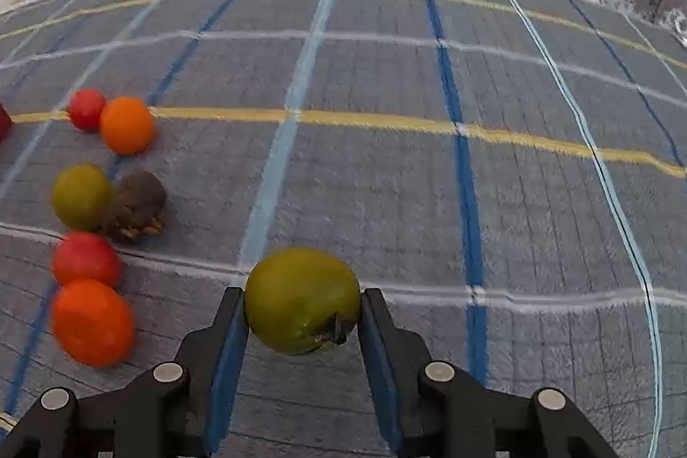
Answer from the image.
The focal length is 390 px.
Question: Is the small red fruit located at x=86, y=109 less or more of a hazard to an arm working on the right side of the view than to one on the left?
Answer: less

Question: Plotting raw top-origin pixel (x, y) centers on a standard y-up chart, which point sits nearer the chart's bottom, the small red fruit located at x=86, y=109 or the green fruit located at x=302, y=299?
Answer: the small red fruit

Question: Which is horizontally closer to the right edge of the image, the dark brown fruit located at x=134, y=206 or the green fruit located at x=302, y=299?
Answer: the green fruit

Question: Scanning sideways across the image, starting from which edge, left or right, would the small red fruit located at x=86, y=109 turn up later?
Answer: right

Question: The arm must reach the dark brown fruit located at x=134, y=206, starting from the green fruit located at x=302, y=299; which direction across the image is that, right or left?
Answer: left

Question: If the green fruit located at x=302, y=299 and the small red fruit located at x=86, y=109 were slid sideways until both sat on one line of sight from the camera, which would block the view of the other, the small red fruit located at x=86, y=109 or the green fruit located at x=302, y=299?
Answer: the green fruit

